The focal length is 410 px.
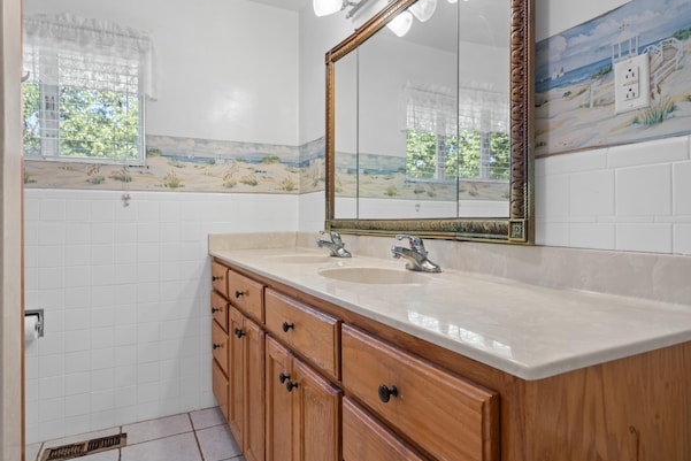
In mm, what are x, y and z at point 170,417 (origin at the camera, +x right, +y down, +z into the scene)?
(-935, 1002, 2177)

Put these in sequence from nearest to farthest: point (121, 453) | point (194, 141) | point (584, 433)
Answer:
point (584, 433)
point (121, 453)
point (194, 141)

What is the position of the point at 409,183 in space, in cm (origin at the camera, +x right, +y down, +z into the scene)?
(25, -19, 161)

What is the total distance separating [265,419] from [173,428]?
99cm

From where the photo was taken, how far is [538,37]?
1.07 metres

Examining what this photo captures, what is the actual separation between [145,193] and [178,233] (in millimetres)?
266

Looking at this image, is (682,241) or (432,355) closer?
(432,355)

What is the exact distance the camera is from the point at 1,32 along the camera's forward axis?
42cm

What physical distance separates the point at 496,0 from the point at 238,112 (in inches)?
61.1

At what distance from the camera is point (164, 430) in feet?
6.72

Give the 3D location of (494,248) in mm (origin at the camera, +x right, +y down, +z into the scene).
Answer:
(439, 54, 1200)

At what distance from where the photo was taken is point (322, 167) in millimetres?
2223

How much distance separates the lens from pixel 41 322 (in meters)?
1.92

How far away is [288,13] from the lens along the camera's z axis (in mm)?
2442

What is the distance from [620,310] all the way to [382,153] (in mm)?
1170

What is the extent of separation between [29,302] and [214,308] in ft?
2.75

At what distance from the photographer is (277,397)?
1.28m

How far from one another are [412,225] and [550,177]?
59 cm

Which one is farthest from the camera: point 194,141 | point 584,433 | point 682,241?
point 194,141

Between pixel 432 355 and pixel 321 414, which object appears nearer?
pixel 432 355

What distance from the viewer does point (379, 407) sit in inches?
29.9

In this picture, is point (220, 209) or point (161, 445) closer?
point (161, 445)

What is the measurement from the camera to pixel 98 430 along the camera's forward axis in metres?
2.04
